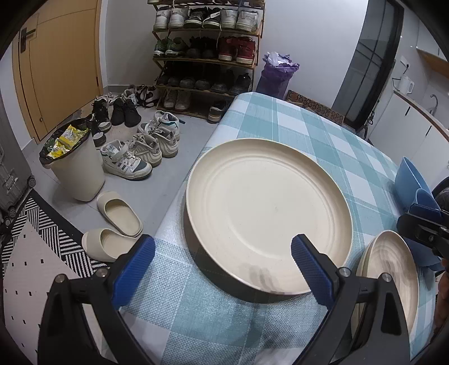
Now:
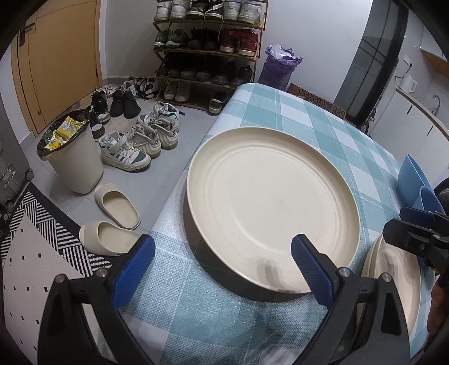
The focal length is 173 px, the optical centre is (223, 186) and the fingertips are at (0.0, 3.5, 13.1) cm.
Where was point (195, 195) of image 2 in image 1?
[193, 204]
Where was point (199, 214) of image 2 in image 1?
[197, 222]
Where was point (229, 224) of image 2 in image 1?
[226, 232]
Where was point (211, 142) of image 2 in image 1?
[209, 154]
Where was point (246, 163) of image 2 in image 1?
[243, 174]
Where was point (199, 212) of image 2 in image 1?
[197, 220]
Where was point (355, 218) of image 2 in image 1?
[348, 224]
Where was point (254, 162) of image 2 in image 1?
[250, 173]
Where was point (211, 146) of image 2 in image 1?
[209, 158]
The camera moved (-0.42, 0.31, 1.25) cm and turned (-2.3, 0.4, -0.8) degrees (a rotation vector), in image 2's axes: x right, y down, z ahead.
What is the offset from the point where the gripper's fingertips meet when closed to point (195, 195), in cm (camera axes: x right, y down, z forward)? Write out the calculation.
Match in image 1: (193, 204)
Lens distortion: small
Without the rotation = (193, 204) rotated by (2.3, -0.4, 0.8) degrees = (192, 197)
Parallax in x = 192 − 195 = -3 px, too small to triangulate
Depth by eye ≈ 14.4 cm
Right of the camera = (x − centre x) × depth / focal length = (195 − 223) × 14.4 / 173 = -2.3 cm
Down from the camera = (y − centre y) × depth / focal length = (195 − 186) × 14.4 / 173 = 0.7 cm
From the fingertips = (right, down, depth) − fingertips = (-2.3, 0.7, 14.4) − (0.0, 3.5, 13.1) = (-2.3, -2.8, 1.3) cm
Would the fingertips close on that exact spot? no
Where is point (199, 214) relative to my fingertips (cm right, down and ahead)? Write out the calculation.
Match in image 1: (197, 222)
Lens distortion: small
Without the rotation = (197, 222) rotated by (2.3, -0.4, 0.8) degrees = (196, 214)
Parallax in x = 196 − 199 = -3 px, too small to triangulate
Depth by eye ≈ 13.6 cm
Right of the camera = (x − centre x) × depth / focal length = (199 − 223) × 13.6 / 173 = -1.9 cm
Down from the camera = (y − centre y) × depth / focal length = (214 − 186) × 13.6 / 173 = 2.2 cm
From the fingertips = (right, down, depth) − fingertips = (-1.9, 2.2, 13.6) − (0.0, 3.5, 13.1) = (-1.9, -1.3, 0.5) cm
Would the fingertips close on that exact spot? maybe
